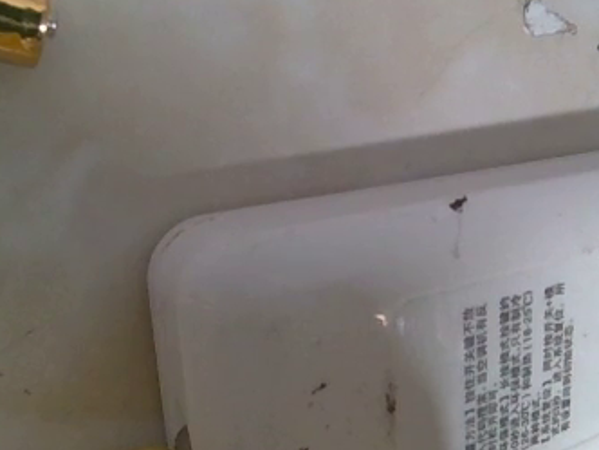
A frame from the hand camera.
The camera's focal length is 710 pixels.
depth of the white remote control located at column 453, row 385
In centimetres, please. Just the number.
9.6
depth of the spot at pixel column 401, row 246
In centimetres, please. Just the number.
8.9
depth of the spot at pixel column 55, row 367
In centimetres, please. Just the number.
8.9
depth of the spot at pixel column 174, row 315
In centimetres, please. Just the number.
8.3
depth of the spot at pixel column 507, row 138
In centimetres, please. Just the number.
11.4
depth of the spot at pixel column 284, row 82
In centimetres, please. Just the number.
9.6
